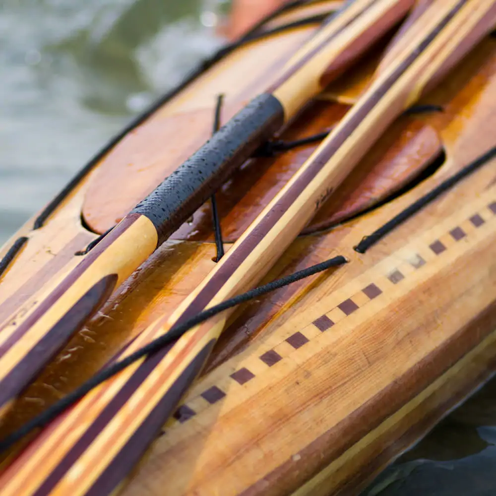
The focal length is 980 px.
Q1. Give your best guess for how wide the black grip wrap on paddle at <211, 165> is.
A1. 3.5 centimeters

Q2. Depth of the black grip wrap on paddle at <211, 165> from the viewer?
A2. 84.3 centimeters

